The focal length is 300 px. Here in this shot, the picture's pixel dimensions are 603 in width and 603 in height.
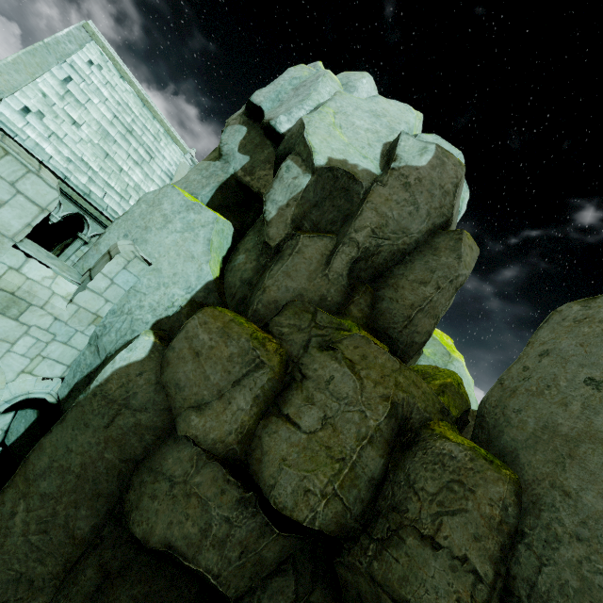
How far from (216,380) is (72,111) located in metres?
11.9

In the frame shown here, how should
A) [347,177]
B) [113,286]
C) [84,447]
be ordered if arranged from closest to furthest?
[84,447]
[113,286]
[347,177]

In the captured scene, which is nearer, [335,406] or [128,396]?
[335,406]

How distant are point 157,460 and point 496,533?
14.2 feet

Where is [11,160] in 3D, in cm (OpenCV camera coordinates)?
(-399, -194, 416)

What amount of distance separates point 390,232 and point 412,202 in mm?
914

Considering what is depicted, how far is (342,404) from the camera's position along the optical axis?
4.24 meters

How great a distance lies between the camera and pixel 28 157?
445 cm

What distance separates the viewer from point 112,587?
13.8 feet

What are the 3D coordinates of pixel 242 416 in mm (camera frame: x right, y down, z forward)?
(-894, 1753, 4578)

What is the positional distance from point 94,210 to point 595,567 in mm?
13060

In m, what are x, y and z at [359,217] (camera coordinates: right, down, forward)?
(1.25, -1.82, 6.49)

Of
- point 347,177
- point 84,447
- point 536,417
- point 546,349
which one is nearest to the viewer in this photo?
point 536,417

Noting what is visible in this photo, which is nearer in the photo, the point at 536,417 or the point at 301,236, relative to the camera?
the point at 536,417

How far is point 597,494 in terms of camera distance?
271 cm

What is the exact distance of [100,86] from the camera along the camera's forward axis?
12.4 m

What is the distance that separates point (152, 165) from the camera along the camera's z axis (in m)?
13.9

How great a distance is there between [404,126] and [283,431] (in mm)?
8232

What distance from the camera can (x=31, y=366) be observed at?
16.3 feet

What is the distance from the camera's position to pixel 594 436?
9.93 ft

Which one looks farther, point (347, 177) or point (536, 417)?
point (347, 177)

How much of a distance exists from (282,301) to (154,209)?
129 inches

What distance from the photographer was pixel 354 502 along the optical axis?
3.50m
